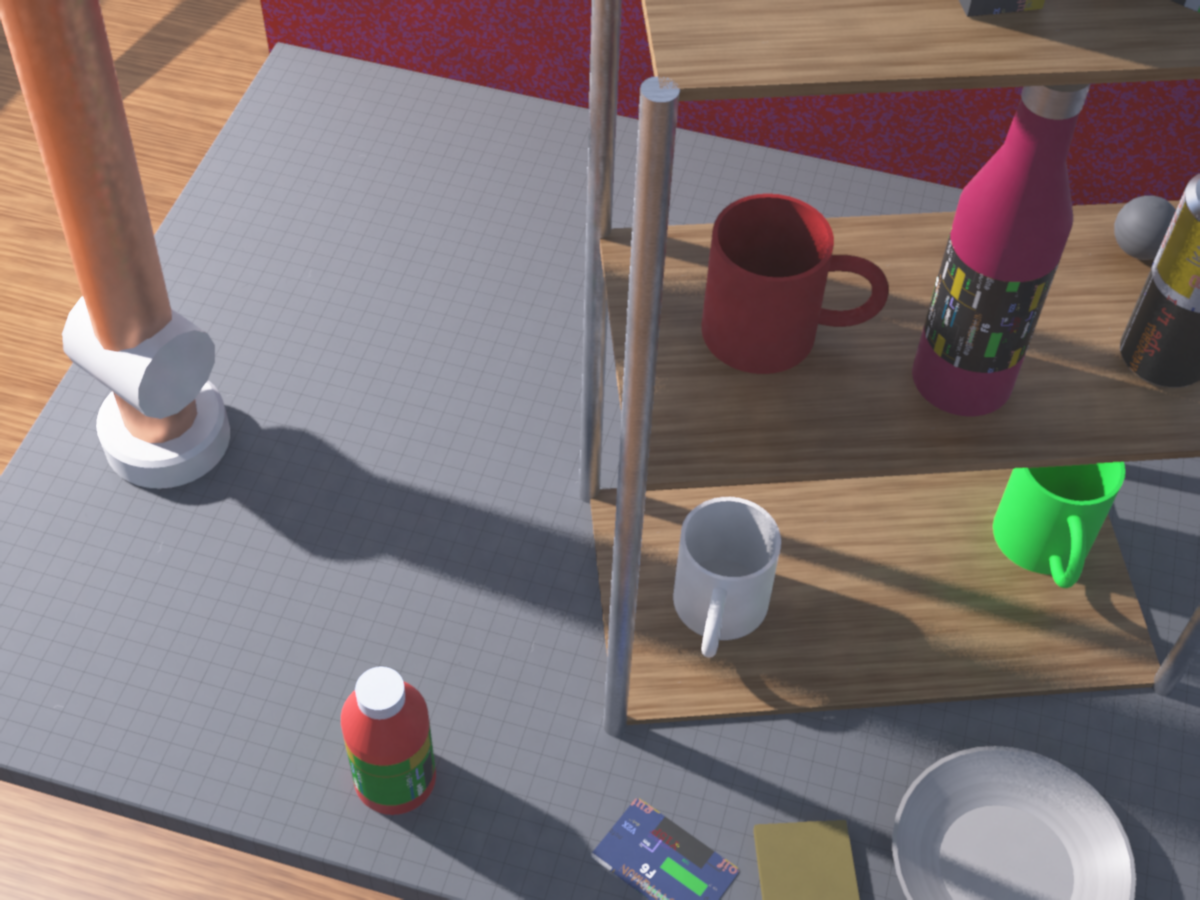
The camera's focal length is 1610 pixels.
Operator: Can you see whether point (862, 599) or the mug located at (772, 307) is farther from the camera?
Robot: Point (862, 599).
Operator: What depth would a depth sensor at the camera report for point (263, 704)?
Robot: 1.14 m.
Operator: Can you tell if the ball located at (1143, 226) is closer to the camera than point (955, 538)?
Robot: Yes.
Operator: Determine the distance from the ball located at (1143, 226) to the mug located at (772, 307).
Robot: 0.26 m.
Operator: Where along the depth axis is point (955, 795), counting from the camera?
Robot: 1.11 m.
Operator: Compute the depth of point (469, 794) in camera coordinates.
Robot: 1.11 m.
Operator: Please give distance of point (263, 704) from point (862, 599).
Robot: 0.44 m.
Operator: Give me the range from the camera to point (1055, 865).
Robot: 1.08 m.
